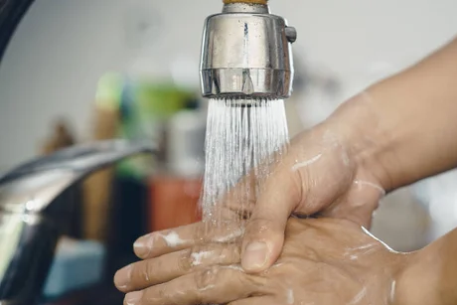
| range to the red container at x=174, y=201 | 1.57 m |
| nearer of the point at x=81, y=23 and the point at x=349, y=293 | The point at x=349, y=293 |
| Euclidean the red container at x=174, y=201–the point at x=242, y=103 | 0.85 m |
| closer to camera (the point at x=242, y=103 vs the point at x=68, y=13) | The point at x=242, y=103 |
